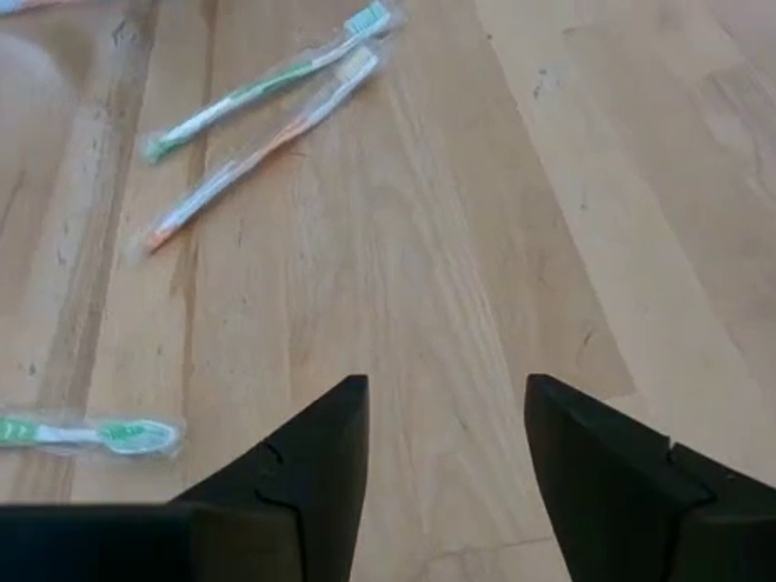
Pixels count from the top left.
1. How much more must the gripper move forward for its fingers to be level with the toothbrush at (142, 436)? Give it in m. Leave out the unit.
0.089
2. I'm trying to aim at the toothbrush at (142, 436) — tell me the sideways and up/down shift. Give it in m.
0.113 to the left, 0.071 down
